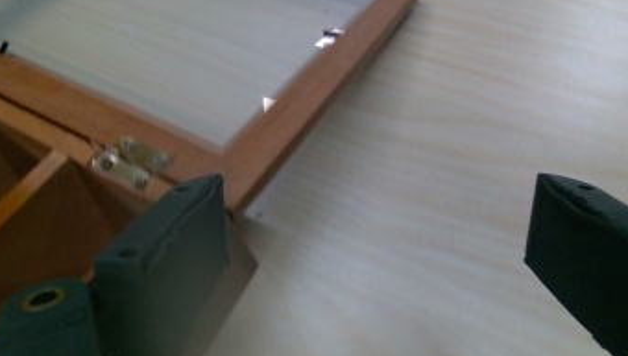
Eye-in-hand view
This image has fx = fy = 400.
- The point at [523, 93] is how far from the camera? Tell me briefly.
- From where the picture was taken, the point at [523, 93] is about 8.1 inches away.
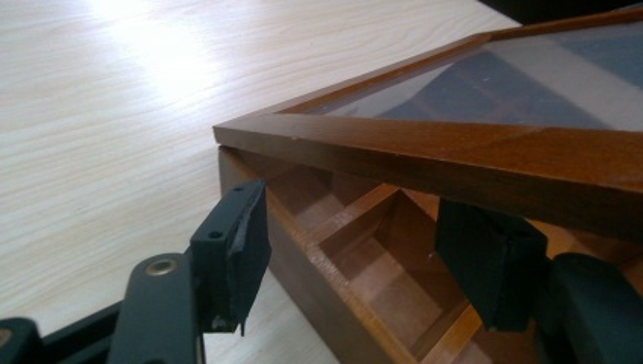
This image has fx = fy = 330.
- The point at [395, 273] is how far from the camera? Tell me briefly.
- From where the picture was taken, the point at [395, 273] is about 7.5 inches away.
